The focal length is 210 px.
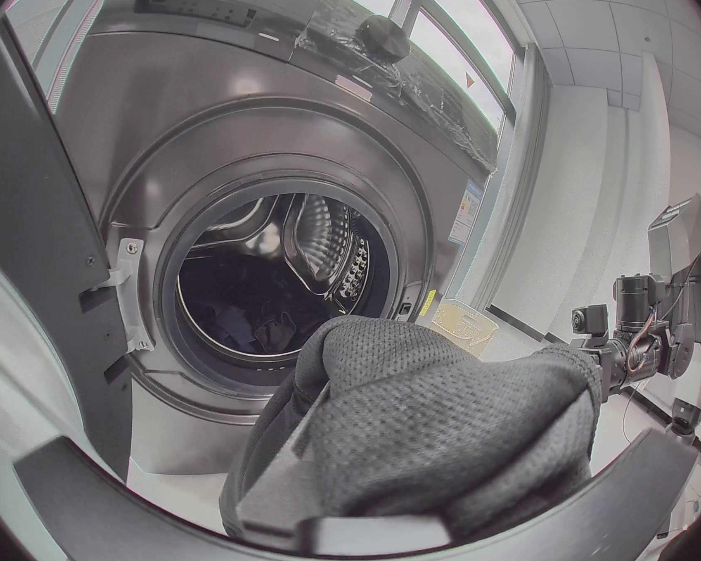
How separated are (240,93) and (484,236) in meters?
1.955

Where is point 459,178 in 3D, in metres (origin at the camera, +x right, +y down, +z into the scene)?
(0.170, -0.156, 0.290)

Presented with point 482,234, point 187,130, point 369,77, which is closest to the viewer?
point 187,130

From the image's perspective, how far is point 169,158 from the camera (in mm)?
128

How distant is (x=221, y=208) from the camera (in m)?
0.169

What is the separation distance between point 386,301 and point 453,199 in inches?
7.59

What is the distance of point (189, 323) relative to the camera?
25.4 cm

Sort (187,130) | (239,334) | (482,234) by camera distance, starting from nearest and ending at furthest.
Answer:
(187,130) → (239,334) → (482,234)

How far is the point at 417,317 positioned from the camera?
389 millimetres

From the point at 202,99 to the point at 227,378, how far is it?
12.80 inches

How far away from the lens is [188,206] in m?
0.155

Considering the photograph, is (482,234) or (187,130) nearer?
(187,130)

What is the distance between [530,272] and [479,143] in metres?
2.245

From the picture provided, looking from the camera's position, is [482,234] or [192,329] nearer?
[192,329]

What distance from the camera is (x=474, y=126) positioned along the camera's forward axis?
0.255m

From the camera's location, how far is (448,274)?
15.18 inches

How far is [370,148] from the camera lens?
8.30 inches

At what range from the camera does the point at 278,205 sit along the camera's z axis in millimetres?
448

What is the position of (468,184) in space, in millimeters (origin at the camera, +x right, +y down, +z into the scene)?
(195, -156, 307)

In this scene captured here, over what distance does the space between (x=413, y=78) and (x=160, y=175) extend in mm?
281

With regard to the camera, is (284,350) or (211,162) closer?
(211,162)

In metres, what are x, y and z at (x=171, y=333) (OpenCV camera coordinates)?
(-0.198, 0.062, 0.192)

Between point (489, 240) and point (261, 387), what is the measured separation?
75.43 inches
